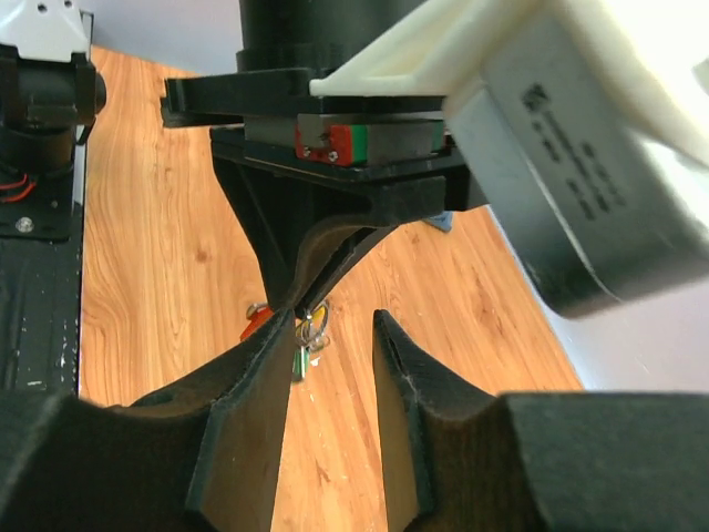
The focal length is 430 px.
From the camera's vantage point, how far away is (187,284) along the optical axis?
0.458m

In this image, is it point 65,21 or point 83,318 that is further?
point 83,318

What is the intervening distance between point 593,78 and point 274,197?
12.2 cm

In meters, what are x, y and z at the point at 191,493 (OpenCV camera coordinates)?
(-0.022, 0.032, 0.059)

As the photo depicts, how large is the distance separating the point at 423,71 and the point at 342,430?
0.434 metres

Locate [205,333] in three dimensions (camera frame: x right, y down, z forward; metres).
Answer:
(-0.148, 0.071, 0.437)

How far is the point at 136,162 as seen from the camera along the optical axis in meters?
0.515

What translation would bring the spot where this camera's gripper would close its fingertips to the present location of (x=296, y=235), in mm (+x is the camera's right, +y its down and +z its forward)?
(-14, -30, 10)

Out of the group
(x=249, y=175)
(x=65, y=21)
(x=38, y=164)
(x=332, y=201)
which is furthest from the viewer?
(x=38, y=164)

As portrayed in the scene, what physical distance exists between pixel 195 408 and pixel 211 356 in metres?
0.386

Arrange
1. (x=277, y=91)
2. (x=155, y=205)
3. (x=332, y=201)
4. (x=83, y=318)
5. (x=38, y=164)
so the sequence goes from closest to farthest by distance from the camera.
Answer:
(x=277, y=91) < (x=332, y=201) < (x=83, y=318) < (x=38, y=164) < (x=155, y=205)

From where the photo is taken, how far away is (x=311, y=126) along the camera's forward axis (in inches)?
3.68

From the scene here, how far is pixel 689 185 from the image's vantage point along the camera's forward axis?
1.90 inches

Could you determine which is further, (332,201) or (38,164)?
(38,164)

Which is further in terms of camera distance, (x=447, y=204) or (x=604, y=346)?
(x=604, y=346)

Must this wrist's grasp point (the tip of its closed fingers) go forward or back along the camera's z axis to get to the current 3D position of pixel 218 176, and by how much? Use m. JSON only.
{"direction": "forward", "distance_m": 0.021}

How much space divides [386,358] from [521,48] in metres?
0.069

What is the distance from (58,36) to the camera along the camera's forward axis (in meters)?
0.334

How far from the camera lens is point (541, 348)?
70.9 centimetres

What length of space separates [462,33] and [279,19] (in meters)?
0.063

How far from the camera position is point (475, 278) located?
2.396ft

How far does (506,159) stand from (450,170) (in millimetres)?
44

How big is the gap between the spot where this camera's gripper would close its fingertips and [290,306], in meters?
0.040

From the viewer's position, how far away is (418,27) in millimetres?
74

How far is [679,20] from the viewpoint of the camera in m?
0.052

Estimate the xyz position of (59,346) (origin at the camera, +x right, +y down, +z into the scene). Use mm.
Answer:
(-249, 71, 364)

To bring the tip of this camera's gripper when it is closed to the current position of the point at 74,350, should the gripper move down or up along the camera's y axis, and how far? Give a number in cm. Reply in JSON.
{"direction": "down", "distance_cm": 5.6}
